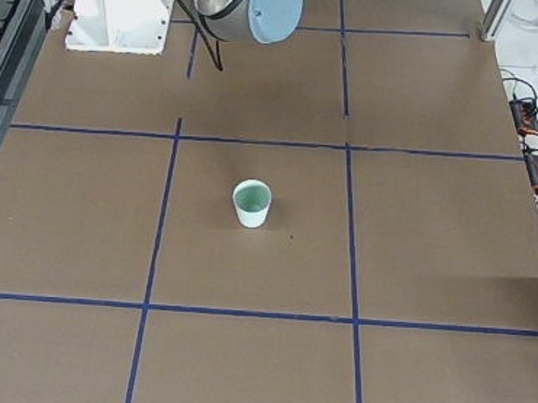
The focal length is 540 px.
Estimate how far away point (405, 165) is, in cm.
120.9
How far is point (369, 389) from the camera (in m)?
0.94
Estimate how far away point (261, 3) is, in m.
0.78
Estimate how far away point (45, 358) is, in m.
0.96
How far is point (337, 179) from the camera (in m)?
1.19
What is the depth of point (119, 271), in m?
1.06
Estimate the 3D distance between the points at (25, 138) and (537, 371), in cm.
115.7
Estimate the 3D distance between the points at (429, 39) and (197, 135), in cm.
69.0
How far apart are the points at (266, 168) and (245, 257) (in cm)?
21.8
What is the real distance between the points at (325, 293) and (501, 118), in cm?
63.5
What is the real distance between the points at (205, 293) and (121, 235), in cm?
21.9
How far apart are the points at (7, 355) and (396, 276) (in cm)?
74.5
